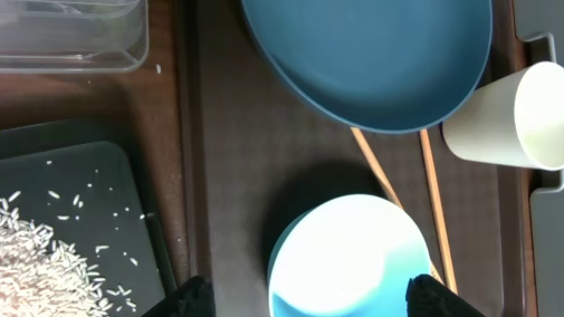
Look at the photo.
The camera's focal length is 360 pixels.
Of the spot at (315, 190) and the spot at (59, 278), the more remote from the camera is the spot at (315, 190).
For the spot at (21, 256) versus the spot at (240, 76), closer to the camera is the spot at (21, 256).
Going straight from the spot at (21, 256) to the spot at (555, 25) covers 0.445 m.
The distance from the camera to the spot at (555, 25) is 0.312 m.
The depth of the spot at (302, 74) is 0.271 m.
As the crow flies, the spot at (315, 190) to the spot at (59, 278) is 0.172 m.
